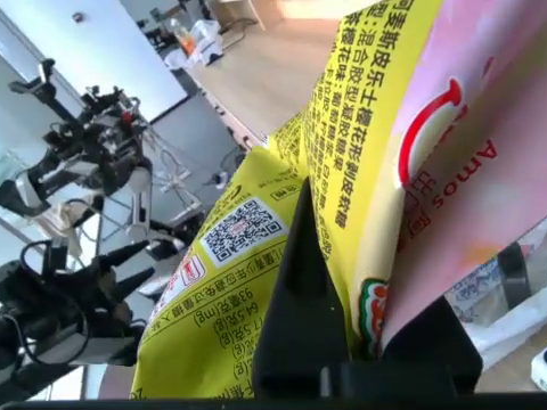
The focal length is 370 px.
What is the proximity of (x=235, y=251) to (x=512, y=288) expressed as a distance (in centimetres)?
53.2

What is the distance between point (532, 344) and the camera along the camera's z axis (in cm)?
47.6

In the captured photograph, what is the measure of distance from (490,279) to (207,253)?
2.119 feet

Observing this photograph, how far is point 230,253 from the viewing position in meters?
0.104

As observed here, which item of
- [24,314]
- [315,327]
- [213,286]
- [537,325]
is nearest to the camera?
[315,327]

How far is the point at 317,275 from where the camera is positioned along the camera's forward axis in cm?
7.7

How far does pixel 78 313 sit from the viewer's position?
0.621 m

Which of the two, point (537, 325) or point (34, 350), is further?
point (34, 350)

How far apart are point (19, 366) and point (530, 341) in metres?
0.770

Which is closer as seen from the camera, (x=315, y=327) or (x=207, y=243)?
(x=315, y=327)

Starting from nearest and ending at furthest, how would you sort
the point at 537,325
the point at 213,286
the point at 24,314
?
1. the point at 213,286
2. the point at 537,325
3. the point at 24,314

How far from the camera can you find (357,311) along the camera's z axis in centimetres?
6.7

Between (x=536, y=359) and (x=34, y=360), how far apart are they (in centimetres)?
72.1

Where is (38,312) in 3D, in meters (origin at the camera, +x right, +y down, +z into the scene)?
(-0.359, 0.165, 0.600)

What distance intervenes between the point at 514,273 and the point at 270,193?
51.2cm

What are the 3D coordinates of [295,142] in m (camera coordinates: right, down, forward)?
(0.007, -0.020, 0.123)

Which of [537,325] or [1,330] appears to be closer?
[537,325]

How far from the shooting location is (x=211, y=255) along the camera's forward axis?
0.106 metres

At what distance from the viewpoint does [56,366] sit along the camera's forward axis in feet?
2.080

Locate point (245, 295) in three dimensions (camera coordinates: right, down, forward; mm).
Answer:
(-7, 24, 102)

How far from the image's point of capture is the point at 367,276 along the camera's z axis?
0.066 metres

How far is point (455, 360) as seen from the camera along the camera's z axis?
0.063m
